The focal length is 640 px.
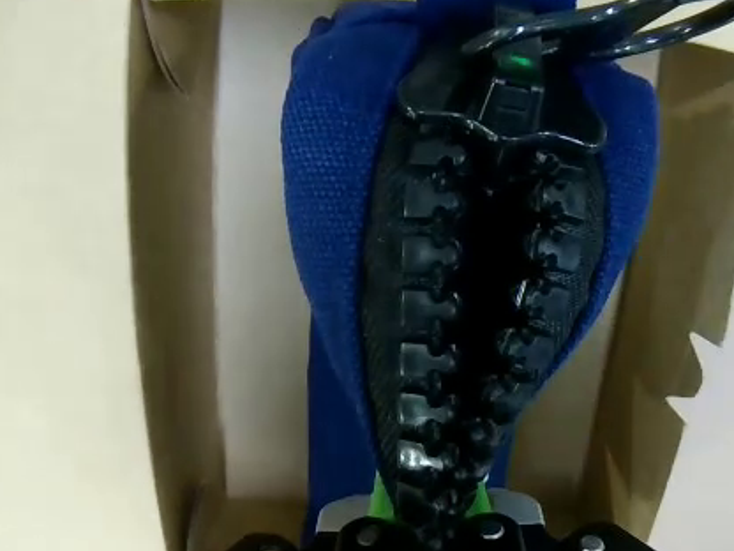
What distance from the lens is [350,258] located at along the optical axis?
0.098 metres

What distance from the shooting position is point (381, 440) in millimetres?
101

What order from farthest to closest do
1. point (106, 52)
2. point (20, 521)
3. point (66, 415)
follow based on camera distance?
point (20, 521) > point (66, 415) > point (106, 52)

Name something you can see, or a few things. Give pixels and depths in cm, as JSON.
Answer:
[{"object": "box walls", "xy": [177, 274], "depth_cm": 22.5}, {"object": "black zipper", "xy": [477, 292], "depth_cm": 9.8}]

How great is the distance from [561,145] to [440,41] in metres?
0.027

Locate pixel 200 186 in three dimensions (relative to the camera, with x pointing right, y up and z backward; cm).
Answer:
(-6.6, 3.5, -24.6)

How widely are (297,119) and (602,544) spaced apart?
0.088 meters

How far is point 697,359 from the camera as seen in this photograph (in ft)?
0.664

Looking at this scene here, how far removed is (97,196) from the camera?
17.5 cm

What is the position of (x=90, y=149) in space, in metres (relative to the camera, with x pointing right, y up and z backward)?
(-0.079, 0.036, -0.170)

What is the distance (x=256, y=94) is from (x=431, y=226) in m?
0.178

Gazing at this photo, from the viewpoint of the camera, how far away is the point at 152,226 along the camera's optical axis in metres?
0.194

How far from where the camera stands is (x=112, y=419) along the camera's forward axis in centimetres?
19.8

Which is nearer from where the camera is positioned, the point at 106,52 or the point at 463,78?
the point at 463,78

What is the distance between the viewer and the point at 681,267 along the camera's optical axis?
22.1 cm

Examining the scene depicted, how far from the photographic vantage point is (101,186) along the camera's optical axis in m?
0.173

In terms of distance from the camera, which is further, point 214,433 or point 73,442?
point 214,433

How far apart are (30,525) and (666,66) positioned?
1.043ft
